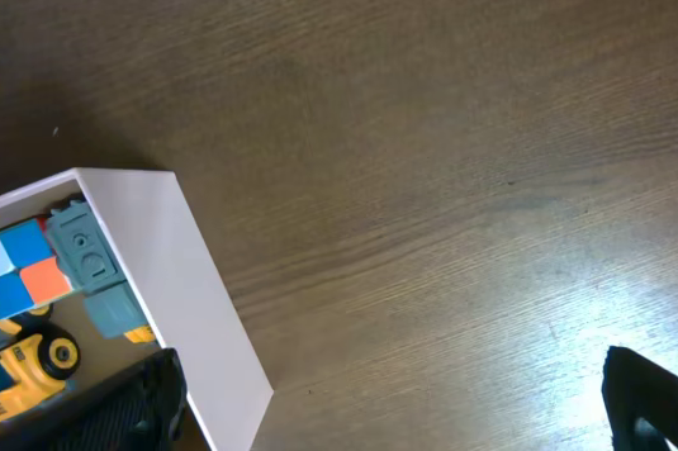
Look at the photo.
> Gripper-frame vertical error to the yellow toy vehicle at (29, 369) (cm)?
13.2 centimeters down.
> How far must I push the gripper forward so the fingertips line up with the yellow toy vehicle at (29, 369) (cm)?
13.4 centimeters.
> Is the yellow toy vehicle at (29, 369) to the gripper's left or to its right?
Left.
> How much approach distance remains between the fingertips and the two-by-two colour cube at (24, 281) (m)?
0.141 meters.
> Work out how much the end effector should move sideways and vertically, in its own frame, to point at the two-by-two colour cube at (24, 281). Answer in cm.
22.3 centimeters to the left; 6.8 centimeters down.
